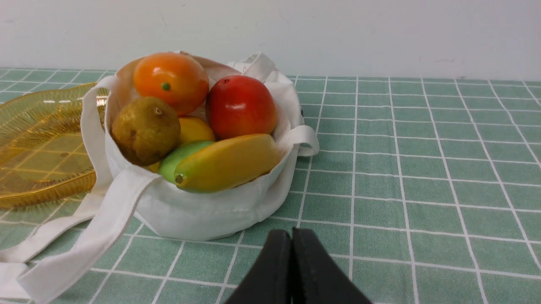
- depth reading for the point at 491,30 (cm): 55.0
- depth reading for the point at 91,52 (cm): 68.2
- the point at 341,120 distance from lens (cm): 51.7
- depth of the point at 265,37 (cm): 61.4
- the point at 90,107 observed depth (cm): 34.7
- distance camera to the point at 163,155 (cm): 32.0
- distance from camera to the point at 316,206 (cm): 37.7
